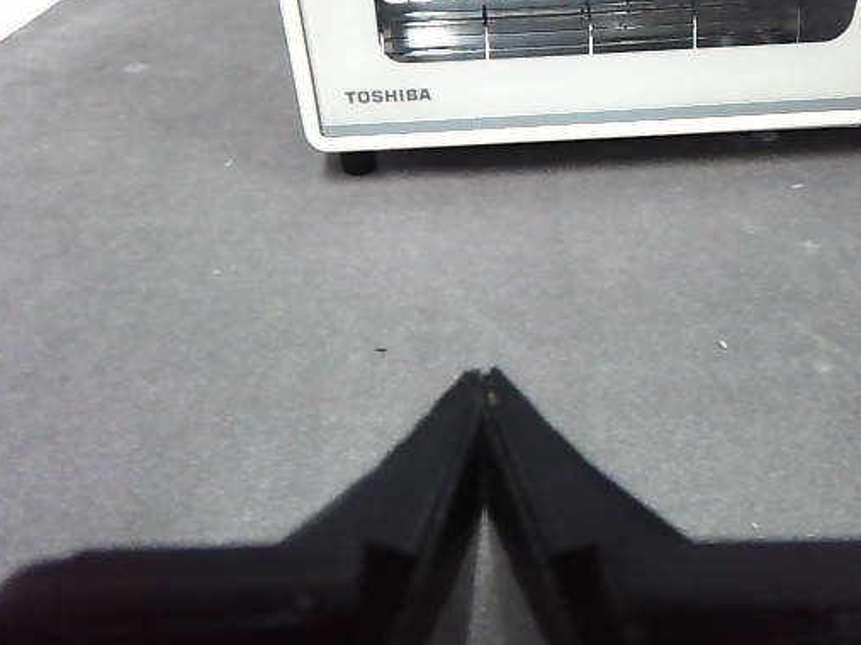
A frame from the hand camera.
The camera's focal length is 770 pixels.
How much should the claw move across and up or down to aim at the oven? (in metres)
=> 0.08 m right; 0.04 m up
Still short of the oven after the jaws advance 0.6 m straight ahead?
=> No
